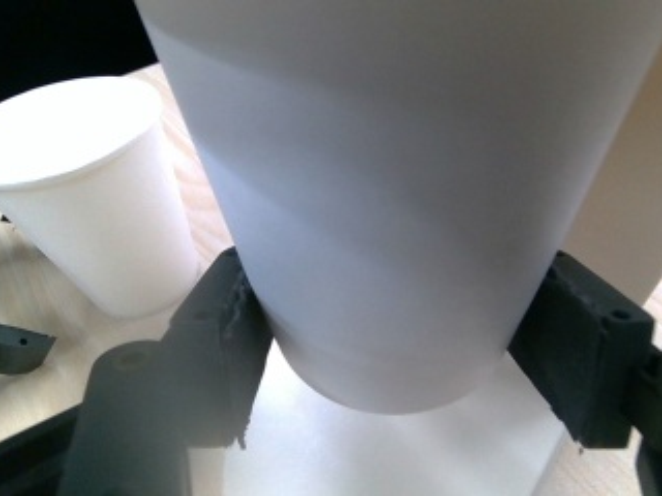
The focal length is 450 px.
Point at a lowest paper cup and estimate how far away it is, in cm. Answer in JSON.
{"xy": [58, 151], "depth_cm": 16.9}
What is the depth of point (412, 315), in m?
0.064
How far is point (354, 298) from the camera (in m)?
0.062
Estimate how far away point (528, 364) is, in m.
0.088
